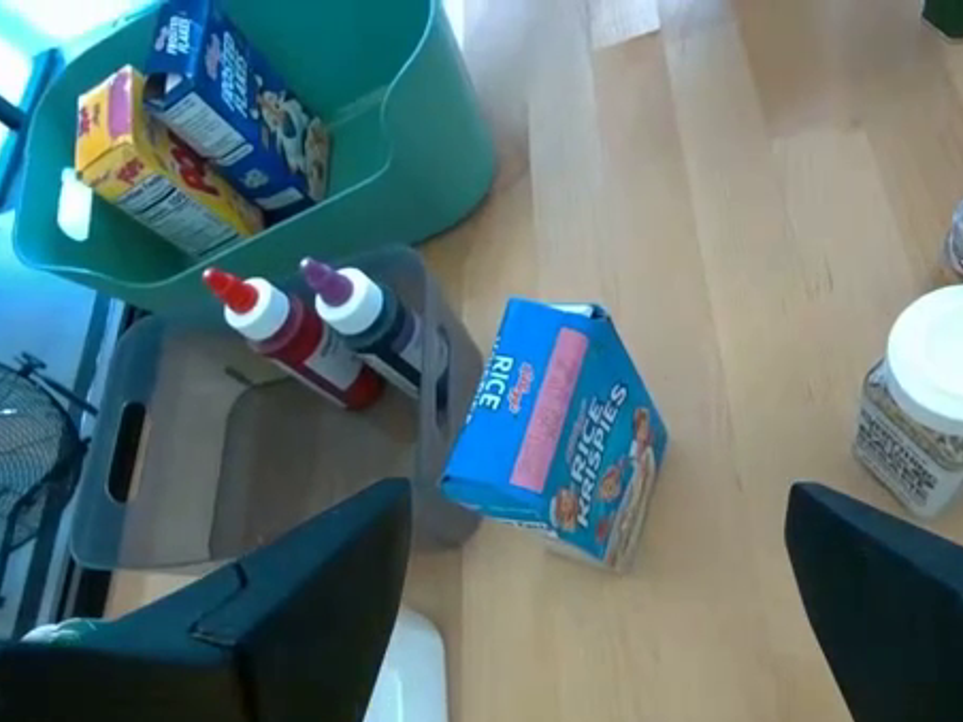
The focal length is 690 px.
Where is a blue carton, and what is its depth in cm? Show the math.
Pixel: (552, 467)
Endpoints: (532, 527), (610, 322)
Apparent size = √((610 − 532)² + (527 − 322)²) = 219 px
Real size ≈ 7.4 cm
Distance = focal length × real size / apparent size = 690 × 7.4 / 219 = 23.3 cm
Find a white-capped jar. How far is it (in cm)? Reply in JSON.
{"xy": [959, 386], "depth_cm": 19.7}
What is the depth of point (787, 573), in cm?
29.3
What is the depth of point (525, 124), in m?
0.452
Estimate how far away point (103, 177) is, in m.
0.389
